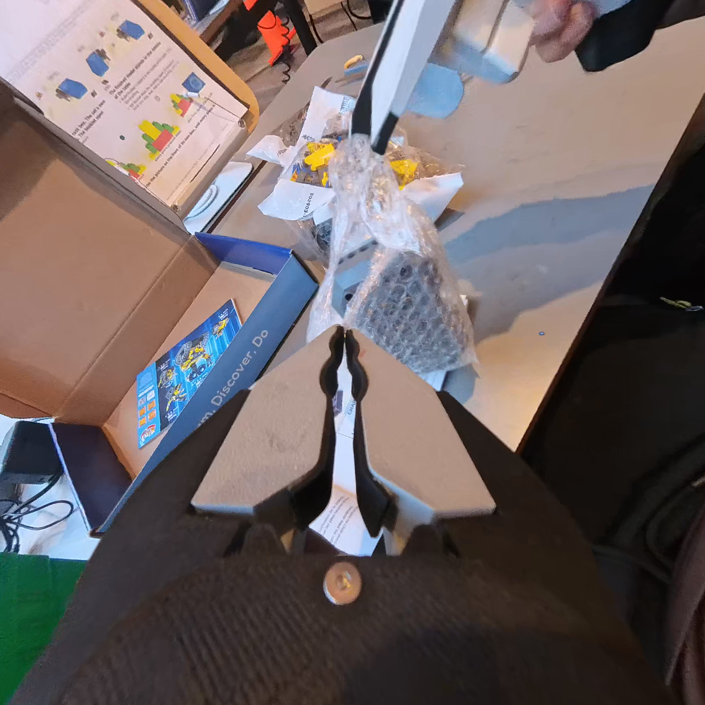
pixel column 370, row 220 distance from viewpoint (mm): 154
distance to pixel column 49, row 95 minus distance to pixel column 551, row 25 (mm): 276
distance pixel column 69, row 126 to pixel column 510, row 682 (mm): 688
farther one between pixel column 263, row 134 and pixel column 38, row 231: pixel column 263, row 134
pixel column 510, row 682 z-depth (mm): 40
viewer distance to pixel column 69, row 126 (mm): 449
